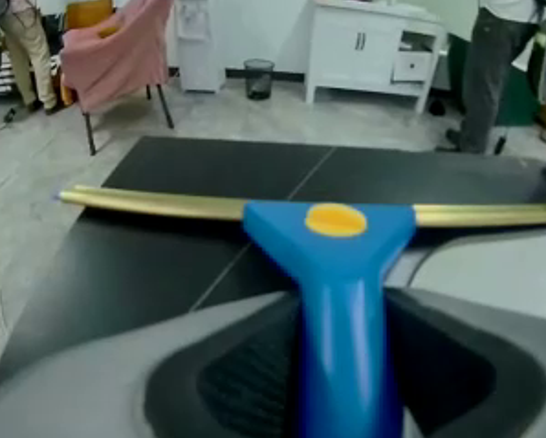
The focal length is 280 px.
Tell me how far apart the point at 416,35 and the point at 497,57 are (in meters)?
0.997

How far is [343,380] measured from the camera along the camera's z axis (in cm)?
8.9

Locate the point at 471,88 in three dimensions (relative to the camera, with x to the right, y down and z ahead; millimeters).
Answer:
(974, -617, 1033)

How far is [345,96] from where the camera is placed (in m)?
2.004

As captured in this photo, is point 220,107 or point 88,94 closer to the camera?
point 88,94

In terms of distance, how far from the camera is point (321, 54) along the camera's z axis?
5.383 feet

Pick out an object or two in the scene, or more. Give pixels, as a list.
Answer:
- blade (158, 204)

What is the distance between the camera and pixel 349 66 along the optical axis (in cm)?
168.5

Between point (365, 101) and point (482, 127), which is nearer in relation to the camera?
point (482, 127)

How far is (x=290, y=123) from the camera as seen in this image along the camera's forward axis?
1.712m

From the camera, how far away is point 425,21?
1.366m

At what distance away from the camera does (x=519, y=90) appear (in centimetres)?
150.1

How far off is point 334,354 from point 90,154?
1751 mm

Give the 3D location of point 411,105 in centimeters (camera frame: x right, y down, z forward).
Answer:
(111.8, -90.8, 192.8)

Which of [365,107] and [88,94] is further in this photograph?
[365,107]

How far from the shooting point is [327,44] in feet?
5.197

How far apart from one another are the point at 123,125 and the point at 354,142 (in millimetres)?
1479

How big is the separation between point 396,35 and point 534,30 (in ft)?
3.055
